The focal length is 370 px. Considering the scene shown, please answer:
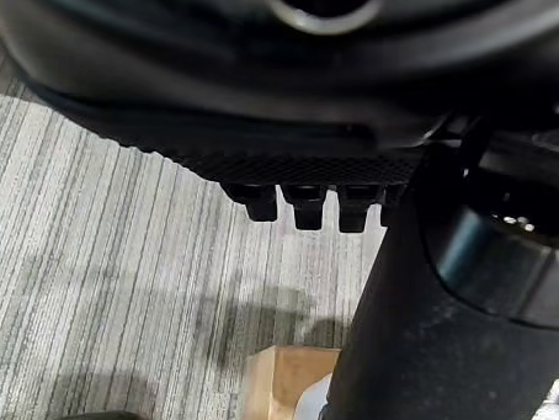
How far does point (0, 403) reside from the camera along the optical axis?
464 millimetres

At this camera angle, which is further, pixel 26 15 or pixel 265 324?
pixel 265 324

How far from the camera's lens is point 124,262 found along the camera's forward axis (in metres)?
0.545

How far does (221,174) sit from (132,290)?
1.615 ft

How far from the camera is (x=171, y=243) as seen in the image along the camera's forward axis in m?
0.565

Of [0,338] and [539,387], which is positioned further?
[0,338]

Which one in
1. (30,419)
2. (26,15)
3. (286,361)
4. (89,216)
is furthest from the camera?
(89,216)

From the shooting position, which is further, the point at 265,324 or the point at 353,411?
the point at 265,324

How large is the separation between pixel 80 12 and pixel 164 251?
1.758 ft

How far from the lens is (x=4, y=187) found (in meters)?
0.559

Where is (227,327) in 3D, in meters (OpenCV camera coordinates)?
(-0.073, 0.167, 0.532)

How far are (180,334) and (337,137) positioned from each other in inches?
20.38

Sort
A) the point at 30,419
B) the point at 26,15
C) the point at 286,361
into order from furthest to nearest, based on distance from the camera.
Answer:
the point at 30,419 → the point at 286,361 → the point at 26,15

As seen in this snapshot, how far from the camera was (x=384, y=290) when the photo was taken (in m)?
0.061

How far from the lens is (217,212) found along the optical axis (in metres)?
0.592

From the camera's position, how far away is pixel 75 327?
1.663ft

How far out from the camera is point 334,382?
2.80 inches

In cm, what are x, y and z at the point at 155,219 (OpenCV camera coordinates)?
(-17.4, 1.7, 57.4)

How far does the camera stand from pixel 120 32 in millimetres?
48

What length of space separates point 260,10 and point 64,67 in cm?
2.7

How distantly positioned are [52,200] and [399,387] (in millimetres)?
600

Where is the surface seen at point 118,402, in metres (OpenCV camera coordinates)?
(-0.199, 0.242, 0.481)

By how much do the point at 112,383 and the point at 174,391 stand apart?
0.242ft
